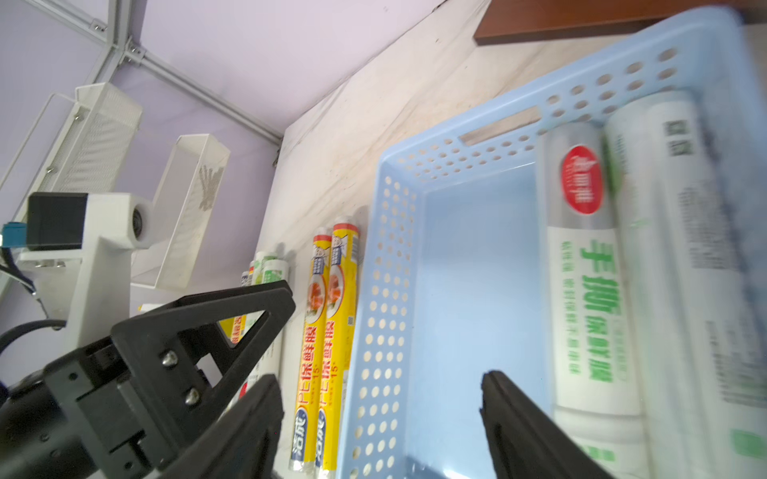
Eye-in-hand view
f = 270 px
Sorting the image centre and the white rolls at (580, 289) by x ascending, which comes first, the centre or the object?
the centre
From the camera's angle, does the white rolls at (580, 289) head right if it's pushed at the yellow rolls at (342, 323)?
no
